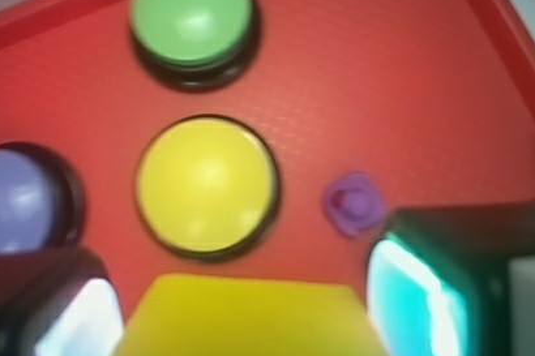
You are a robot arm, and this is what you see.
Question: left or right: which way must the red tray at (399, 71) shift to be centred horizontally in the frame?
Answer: Left

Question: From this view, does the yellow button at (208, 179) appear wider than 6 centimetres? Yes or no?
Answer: Yes

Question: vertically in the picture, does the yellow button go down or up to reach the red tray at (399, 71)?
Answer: Up

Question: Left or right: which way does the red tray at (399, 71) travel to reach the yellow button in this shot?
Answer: Left

